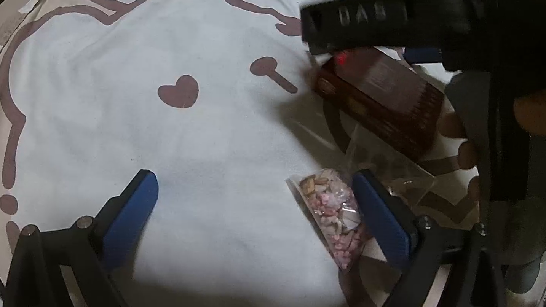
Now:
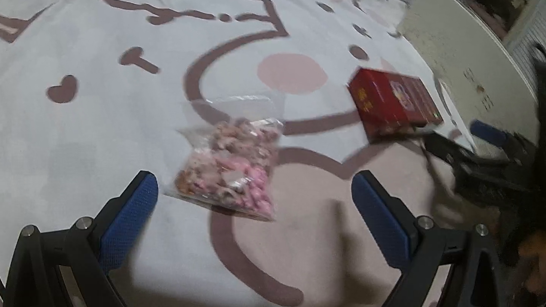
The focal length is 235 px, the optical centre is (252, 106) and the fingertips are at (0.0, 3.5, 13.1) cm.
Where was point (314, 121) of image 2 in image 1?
[438, 162]
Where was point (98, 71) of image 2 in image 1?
[224, 77]
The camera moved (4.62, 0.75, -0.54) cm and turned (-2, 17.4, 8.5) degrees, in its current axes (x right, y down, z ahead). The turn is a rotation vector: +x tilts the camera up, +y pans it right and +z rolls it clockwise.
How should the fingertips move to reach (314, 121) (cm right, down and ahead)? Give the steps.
Same point in image 1: (438, 162)
Lens distortion: too large to triangulate
Estimated depth ≈ 15.6 cm
Right of the camera = (x − centre x) × depth / focal length = (314 − 252) × 15.6 / 235 = 4.1 cm
Down from the camera = (y − centre y) × depth / focal length = (121 − 106) × 15.6 / 235 = 1.0 cm
From the fingertips = (right, down, depth) − fingertips = (4.1, 1.0, 15.6) − (0.0, 3.5, 13.1) = (4.1, -2.5, 2.5) cm
Would the fingertips close on that exact spot? no
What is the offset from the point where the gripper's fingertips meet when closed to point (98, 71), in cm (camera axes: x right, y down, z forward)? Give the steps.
Same point in image 1: (224, 77)
Lens distortion: too large to triangulate
Estimated depth ≈ 13.8 cm
Right of the camera ≈ -10.8 cm
Down from the camera ≈ -2.5 cm
From the fingertips = (right, down, depth) − fingertips = (-10.8, -2.5, 13.8) − (0.0, 3.5, 13.1) = (-10.8, -6.0, 0.7) cm
Would the fingertips close on that exact spot? no
